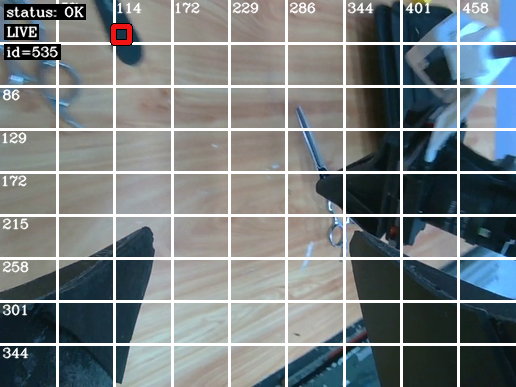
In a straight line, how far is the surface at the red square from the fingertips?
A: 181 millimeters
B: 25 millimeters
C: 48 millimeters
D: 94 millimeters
A
